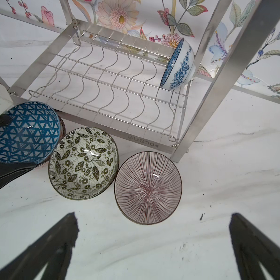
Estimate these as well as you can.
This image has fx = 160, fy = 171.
Would the gripper have to move left or right to meet the blue triangle bowl located at (26, 132)? -> Left.
Before grasping, in my camera's picture, do I need to go up or down to point straight at the blue flowered bowl located at (179, 65)? -> Up.
In this picture, the blue flowered bowl located at (179, 65) is left of the gripper or right? -> Right.
Report the distance the blue flowered bowl located at (179, 65) lies ahead of the fingertips along the gripper's heading. Report lengths in centimetres. A rough figure will do. -> 30cm.
Check whether the black-and-white leaf bowl located at (83, 162) lies right of the TCP. -> No.
